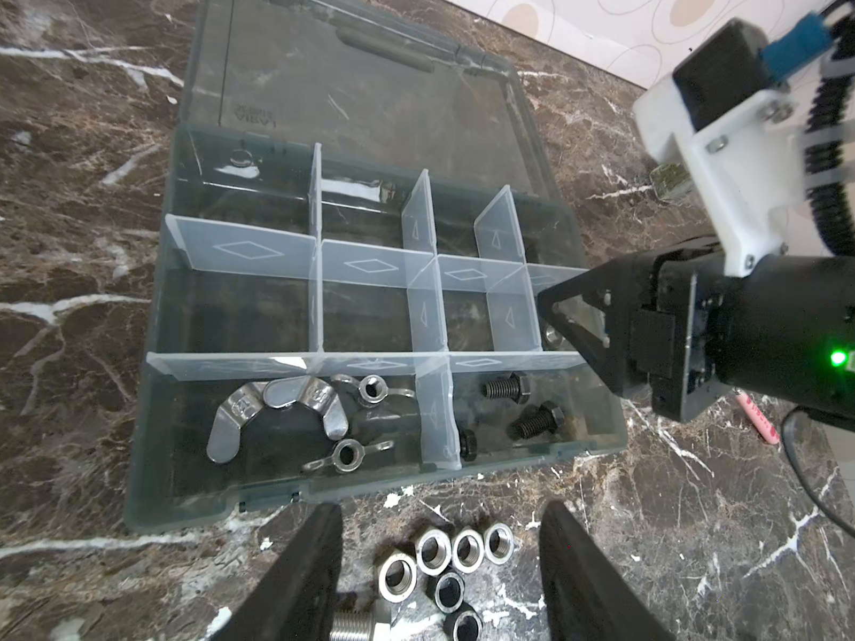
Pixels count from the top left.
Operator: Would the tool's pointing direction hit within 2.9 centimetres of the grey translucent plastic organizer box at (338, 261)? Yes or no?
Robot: No
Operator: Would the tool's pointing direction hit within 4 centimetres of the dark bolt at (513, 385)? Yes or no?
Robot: No
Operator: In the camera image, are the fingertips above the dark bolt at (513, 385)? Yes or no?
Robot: No.
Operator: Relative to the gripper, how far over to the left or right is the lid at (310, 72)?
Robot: About 10.7 centimetres left.
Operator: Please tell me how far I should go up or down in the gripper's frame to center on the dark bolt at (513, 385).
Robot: You'd move 7.9 centimetres down.
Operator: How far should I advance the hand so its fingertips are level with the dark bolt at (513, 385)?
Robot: The dark bolt at (513, 385) is 16.4 centimetres ahead.
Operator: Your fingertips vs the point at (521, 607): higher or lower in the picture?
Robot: In the picture, the fingertips appear higher than the point at (521, 607).
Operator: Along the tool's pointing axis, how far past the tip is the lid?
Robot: Still 30.5 centimetres.
